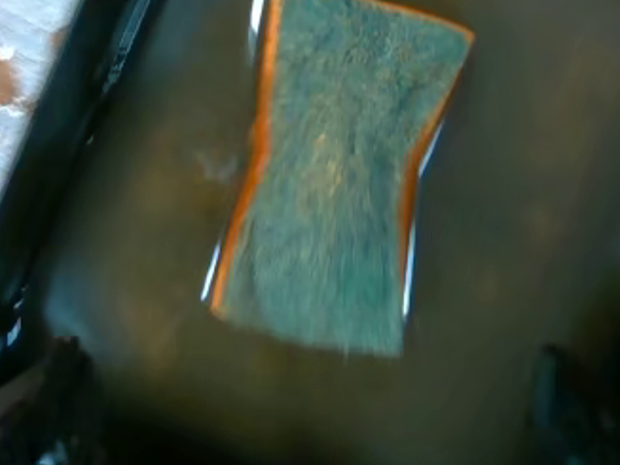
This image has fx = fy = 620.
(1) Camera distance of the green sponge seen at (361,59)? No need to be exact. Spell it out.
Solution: One hundred fifty-three millimetres.
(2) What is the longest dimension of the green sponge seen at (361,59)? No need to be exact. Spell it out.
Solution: Ninety-two millimetres.
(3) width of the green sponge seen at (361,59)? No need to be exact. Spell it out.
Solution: Forty-four millimetres.
